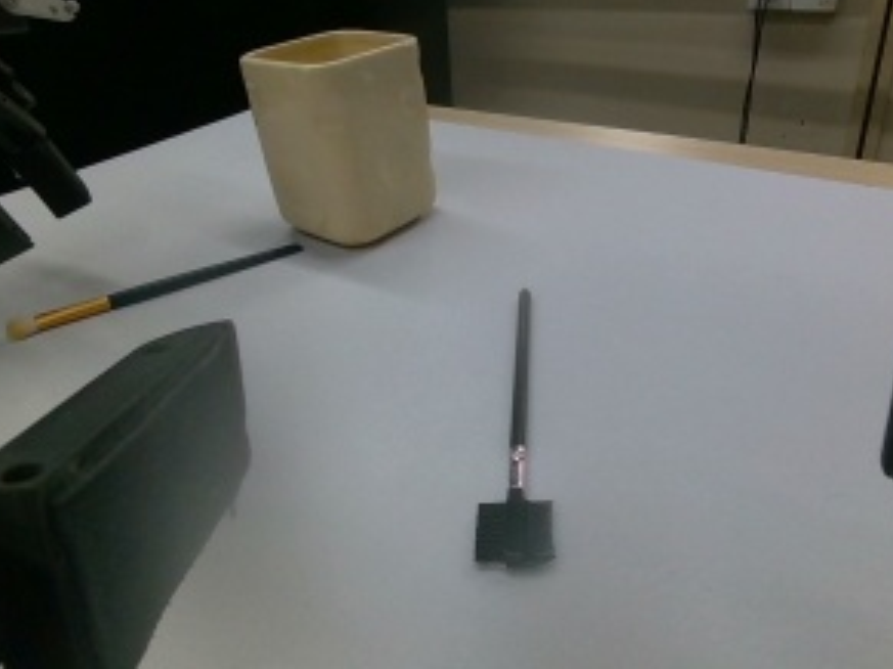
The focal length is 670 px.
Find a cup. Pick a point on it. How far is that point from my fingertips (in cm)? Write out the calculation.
Where the fingertips would meet: pixel (554, 338), depth ≈ 11.2 cm
Cup: pixel (342, 130), depth ≈ 36.1 cm
Forward = object depth − fingertip depth = 36.1 − 11.2 = 24.9 cm
Right of the fingertips ≈ -9.5 cm
Down from the fingertips ≈ -9.8 cm
Distance = √(forward² + right² + down²) = √(24.9² + (-9.5)² + (-9.8)²) = 28.4 cm
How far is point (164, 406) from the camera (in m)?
0.068
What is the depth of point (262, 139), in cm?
39.5
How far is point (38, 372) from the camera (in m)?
0.317
